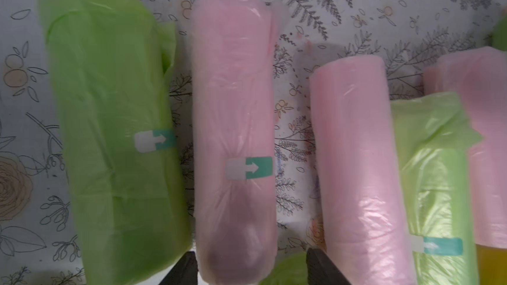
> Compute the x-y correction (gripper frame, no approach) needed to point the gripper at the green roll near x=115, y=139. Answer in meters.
0.063 left; 0.048 up
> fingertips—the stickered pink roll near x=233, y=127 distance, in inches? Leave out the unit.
2.4
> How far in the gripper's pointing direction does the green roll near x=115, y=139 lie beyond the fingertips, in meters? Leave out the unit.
0.022
